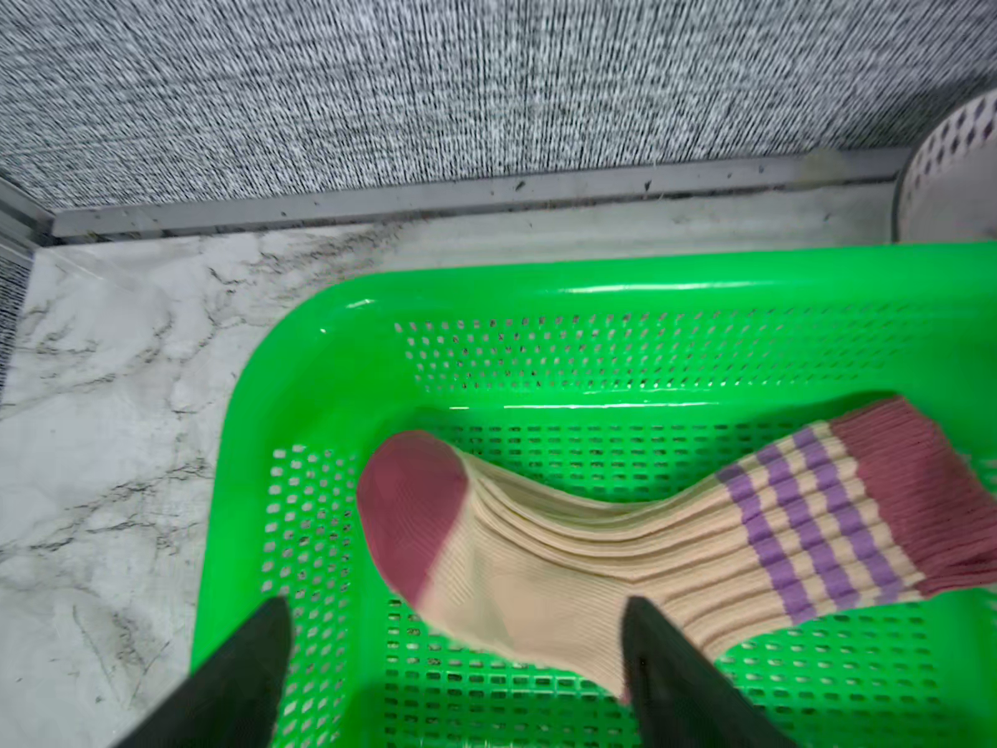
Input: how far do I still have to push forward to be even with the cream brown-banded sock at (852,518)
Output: Roughly 9.4 cm
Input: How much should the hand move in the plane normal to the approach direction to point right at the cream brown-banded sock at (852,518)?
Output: Right: 20.1 cm / down: 6.2 cm
